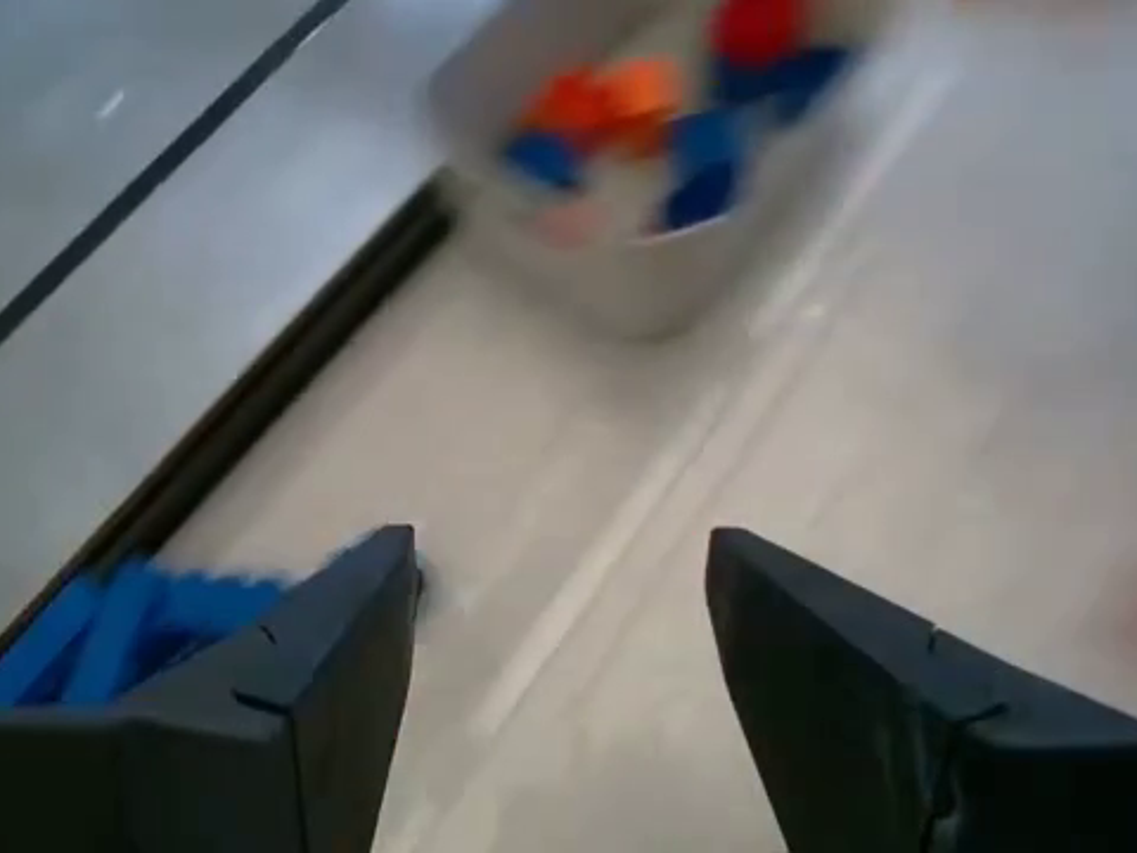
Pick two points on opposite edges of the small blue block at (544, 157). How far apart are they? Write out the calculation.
True span ≈ 3.9 cm
Endpoints: (511, 141), (581, 176)
Apparent span = √((581 - 511)² + (176 - 141)²) = 78 px
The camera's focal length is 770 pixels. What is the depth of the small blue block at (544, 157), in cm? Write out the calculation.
Distance from the camera = focal length · true span / apparent span = 770 · 3.9 / 78 = 38.5 cm
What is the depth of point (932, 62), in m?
0.378
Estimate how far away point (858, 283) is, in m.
0.337
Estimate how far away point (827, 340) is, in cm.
32.8
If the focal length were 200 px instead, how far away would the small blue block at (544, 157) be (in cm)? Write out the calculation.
Distance from the camera = focal length · true span / apparent span = 200 · 3.9 / 78 = 10.0 cm
